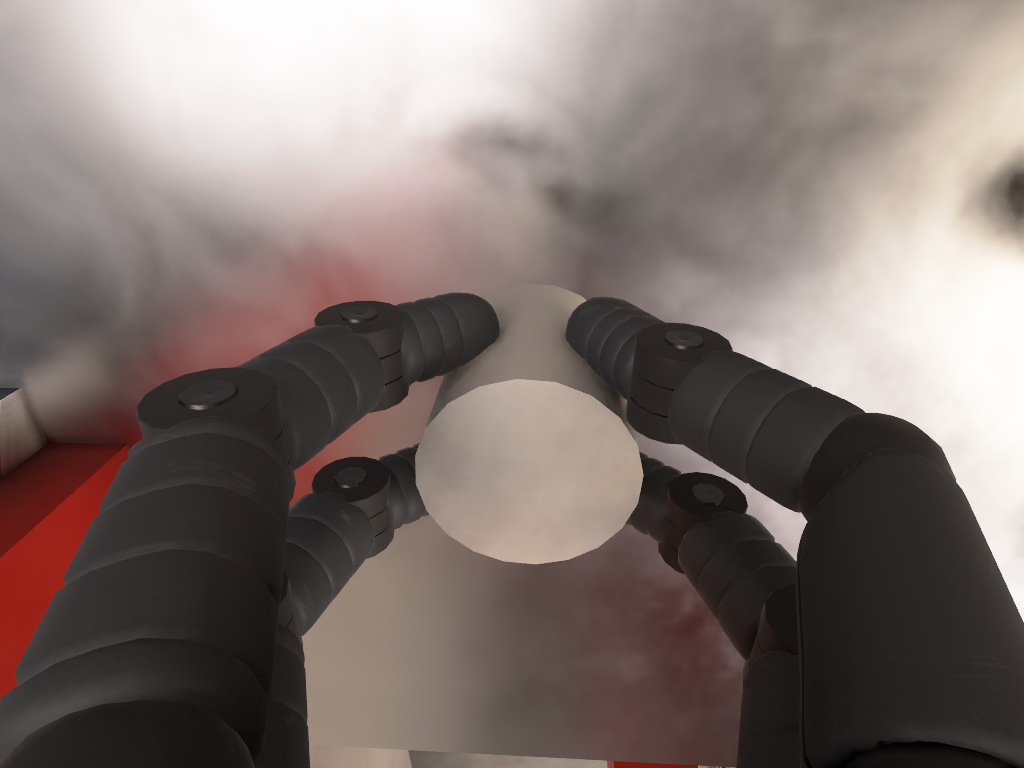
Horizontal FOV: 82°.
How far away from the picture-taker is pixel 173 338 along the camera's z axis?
0.25m

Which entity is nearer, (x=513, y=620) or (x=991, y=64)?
(x=991, y=64)

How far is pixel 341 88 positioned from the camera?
0.651ft

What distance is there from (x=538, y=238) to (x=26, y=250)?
20.3 centimetres

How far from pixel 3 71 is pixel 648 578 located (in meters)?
0.33

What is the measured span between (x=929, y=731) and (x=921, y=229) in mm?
215

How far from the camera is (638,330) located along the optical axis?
10.8 centimetres

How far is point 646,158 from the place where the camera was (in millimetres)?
202

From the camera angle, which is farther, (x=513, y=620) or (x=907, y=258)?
(x=513, y=620)

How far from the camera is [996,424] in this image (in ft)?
0.79

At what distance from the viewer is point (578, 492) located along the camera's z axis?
0.11m

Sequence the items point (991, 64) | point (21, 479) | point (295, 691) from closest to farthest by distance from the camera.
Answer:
1. point (295, 691)
2. point (991, 64)
3. point (21, 479)

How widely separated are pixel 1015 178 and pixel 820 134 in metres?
0.07

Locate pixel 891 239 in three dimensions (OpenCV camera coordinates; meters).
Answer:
(0.134, -0.051, 0.209)

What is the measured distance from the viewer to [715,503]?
0.397 ft

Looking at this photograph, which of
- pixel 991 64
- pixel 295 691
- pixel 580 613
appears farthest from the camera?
pixel 580 613

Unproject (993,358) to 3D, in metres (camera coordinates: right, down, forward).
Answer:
(0.185, -0.010, 0.228)

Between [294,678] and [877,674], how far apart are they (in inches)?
3.05

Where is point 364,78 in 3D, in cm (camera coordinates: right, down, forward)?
(-4.9, -10.1, 19.6)

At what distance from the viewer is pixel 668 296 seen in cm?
22.5

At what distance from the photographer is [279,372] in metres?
0.09

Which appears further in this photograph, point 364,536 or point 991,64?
point 991,64

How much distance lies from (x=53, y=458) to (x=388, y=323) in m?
0.25
